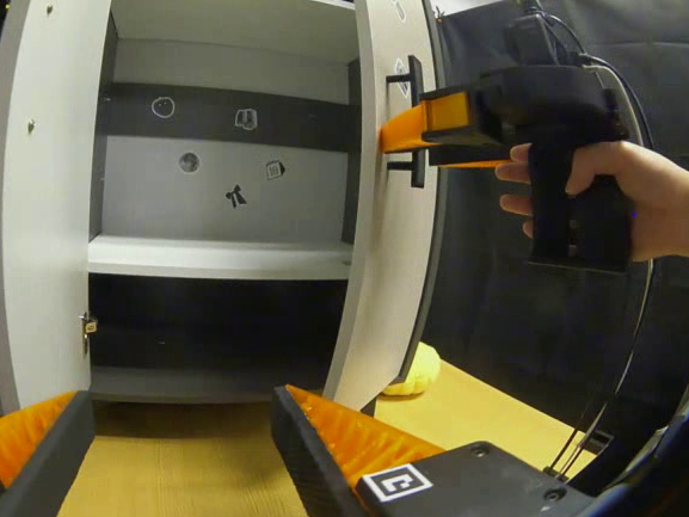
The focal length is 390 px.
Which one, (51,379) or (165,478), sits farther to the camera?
(165,478)

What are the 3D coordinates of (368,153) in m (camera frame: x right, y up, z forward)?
(0.024, 0.095, 0.306)

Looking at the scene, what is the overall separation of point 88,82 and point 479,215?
1.108 metres

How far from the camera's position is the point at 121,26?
47.4cm

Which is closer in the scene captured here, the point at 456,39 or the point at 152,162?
the point at 152,162

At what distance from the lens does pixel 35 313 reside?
194 mm

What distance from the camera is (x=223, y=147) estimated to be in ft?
2.225

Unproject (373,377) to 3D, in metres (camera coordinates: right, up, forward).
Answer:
(0.044, -0.157, 0.439)

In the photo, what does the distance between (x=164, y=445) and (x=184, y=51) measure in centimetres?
81.1

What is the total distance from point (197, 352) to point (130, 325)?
6.29 inches

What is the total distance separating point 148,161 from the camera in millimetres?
617

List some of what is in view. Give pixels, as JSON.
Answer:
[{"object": "cabinet", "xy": [220, 258]}]

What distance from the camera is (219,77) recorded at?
0.644 m

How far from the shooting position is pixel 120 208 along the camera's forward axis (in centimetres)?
61.2

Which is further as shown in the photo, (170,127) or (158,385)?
(170,127)

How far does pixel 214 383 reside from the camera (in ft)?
1.622

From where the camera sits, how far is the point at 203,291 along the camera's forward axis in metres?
0.687

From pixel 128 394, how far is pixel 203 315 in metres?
0.303
